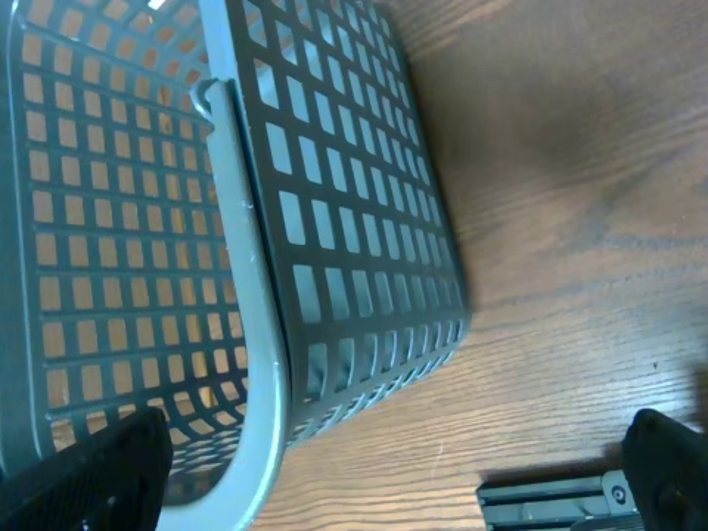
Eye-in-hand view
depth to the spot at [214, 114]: 193 millimetres
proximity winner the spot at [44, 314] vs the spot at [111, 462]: The spot at [111, 462]
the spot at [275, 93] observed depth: 233 millimetres
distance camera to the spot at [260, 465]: 172 millimetres
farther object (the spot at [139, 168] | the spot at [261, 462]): The spot at [139, 168]
